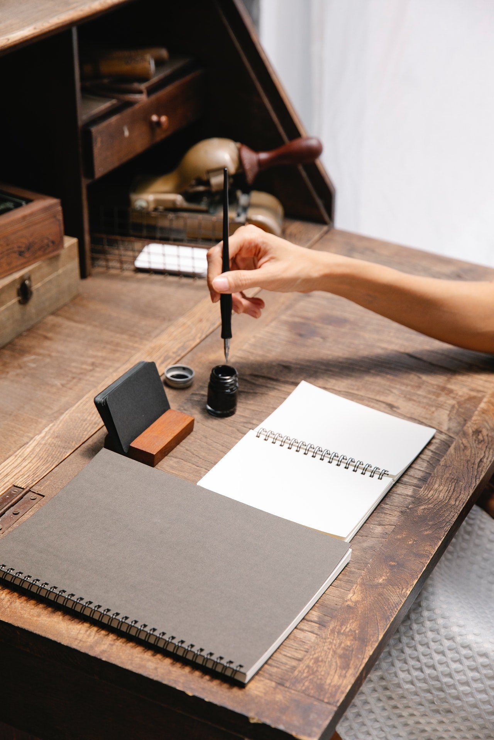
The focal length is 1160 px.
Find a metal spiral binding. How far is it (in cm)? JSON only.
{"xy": [322, 453], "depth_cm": 110.7}
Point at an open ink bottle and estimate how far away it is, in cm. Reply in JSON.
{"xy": [222, 391], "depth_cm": 113.9}
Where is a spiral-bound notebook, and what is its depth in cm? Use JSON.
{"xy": [320, 461], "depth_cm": 110.3}
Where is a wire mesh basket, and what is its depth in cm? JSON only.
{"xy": [153, 241], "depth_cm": 148.6}
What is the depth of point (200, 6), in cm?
152.0
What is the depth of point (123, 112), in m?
1.39
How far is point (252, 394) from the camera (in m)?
1.20
